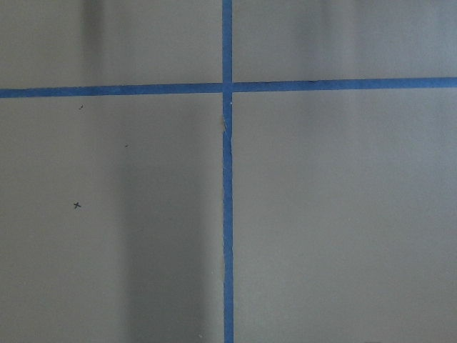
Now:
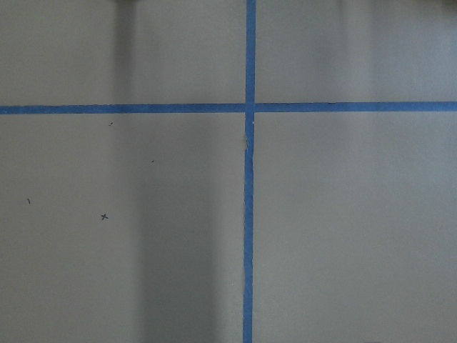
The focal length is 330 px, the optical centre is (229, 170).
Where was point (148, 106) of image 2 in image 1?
[119, 87]
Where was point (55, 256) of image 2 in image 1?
[27, 247]
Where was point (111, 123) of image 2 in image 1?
[81, 107]
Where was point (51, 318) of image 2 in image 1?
[26, 311]
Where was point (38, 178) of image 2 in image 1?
[7, 166]
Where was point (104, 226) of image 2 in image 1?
[77, 214]
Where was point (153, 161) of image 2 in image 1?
[126, 145]
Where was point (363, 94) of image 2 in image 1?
[346, 71]
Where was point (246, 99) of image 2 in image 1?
[223, 78]
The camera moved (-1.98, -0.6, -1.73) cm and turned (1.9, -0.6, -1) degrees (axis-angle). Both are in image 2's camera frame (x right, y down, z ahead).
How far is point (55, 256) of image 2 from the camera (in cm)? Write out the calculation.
In image 1: (27, 247)
Lens distortion: small
Without the rotation = (27, 247) rotated by (-1.9, 0.6, 1) degrees = (29, 255)
Parallax in x = 29 − 55 = -26 px
Pixels from centre = 29 − 229 = -200 px
Depth = (focal length × move right − pixels from centre × move ahead) / parallax = (330 × (-1.98) − (-200) × (-1.73)) / (-26) = (-653.4 − 346) / (-26) = -999.4 / (-26) = 38.4 cm
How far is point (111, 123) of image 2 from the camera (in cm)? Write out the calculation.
In image 1: (81, 107)
Lens distortion: small
Without the rotation = (81, 107) rotated by (-1.9, 0.6, 1) degrees = (87, 116)
Parallax in x = 87 − 111 = -24 px
Pixels from centre = 87 − 229 = -142 px
Depth = (focal length × move right − pixels from centre × move ahead) / parallax = (330 × (-1.98) − (-142) × (-1.73)) / (-24) = (-653.4 − 245.66) / (-24) = -899.06 / (-24) = 37.5 cm
